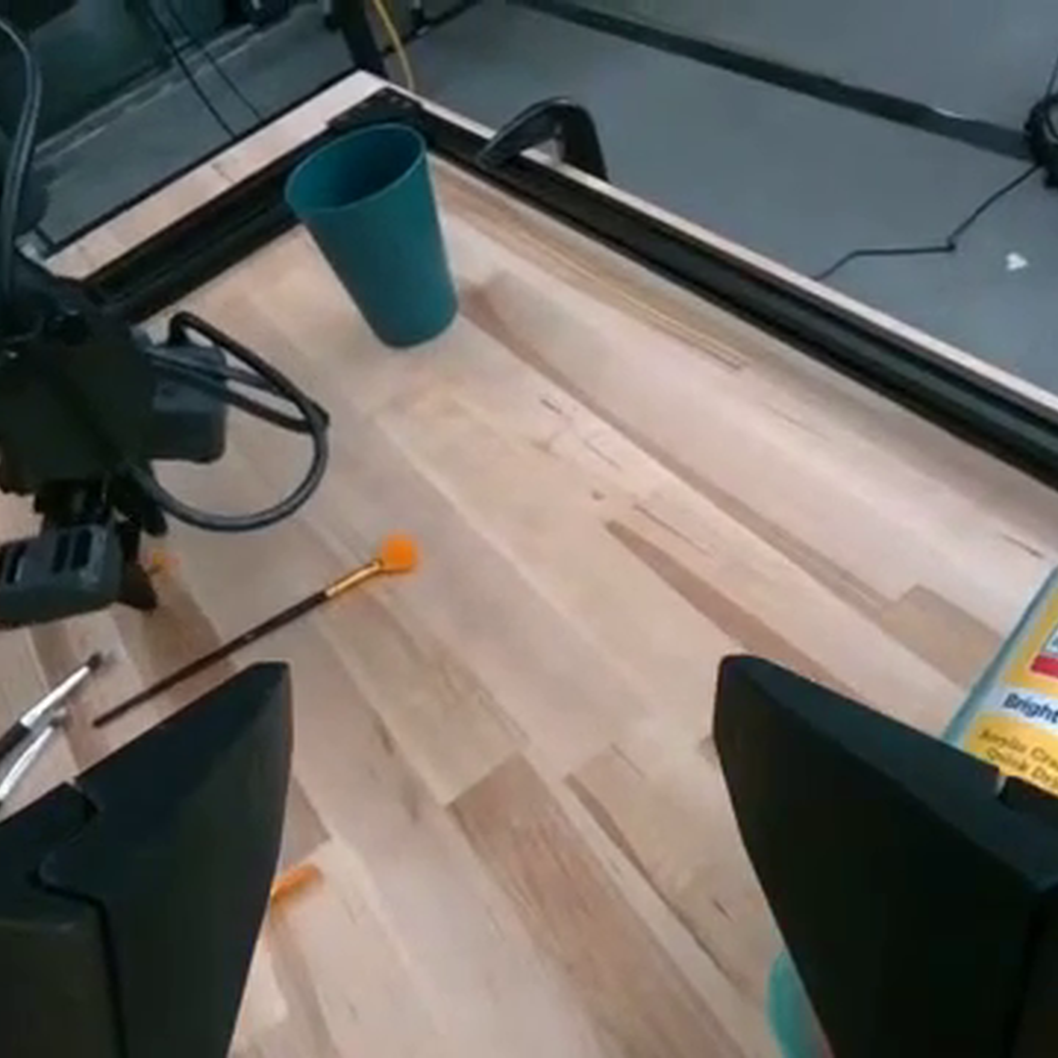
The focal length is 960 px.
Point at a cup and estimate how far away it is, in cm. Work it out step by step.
Location: (368, 207)
Endpoints: (338, 138), (436, 332)
Size in the image = √((436 - 338)² + (332 - 138)²) = 217 px
Real size ≈ 12.4 cm
Depth = focal length · real size / size in the image = 960 · 12.4 / 217 = 54.9 cm
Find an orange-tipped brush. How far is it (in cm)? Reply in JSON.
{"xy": [395, 559], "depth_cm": 47.2}
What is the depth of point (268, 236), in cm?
72.1
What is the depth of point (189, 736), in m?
0.083
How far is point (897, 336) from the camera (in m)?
0.441
